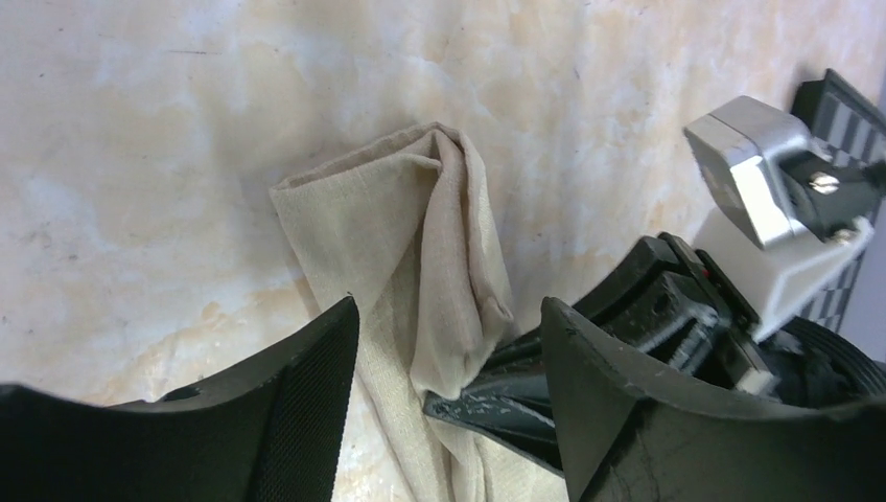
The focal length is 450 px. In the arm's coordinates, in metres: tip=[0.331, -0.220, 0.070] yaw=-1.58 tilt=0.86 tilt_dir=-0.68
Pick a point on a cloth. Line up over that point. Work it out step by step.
Cloth: at (386, 213)
Spot straight below the gripper: (426, 298)
Error right in the image ≈ 0.000 m
Error up in the image ≈ 0.026 m
Image right, in the arm's axes = (cos(yaw), sin(yaw)) = (cos(-1.58), sin(-1.58)) = (-0.009, -1.000)
Image up, in the arm's axes = (-sin(yaw), cos(yaw)) = (1.000, -0.009)
Move = error right × image right + error up × image up = 0.000 × (-0.009, -1.000) + 0.026 × (1.000, -0.009) = (0.026, 0.000) m
Target = tip + move = (0.331, -0.220) + (0.026, 0.000) = (0.357, -0.220) m
Distance to move = √(0.026² + 0.000²) = 0.026 m
Lined up to begin with (within 0.02 m)? 0.026 ≥ 0.02, so no
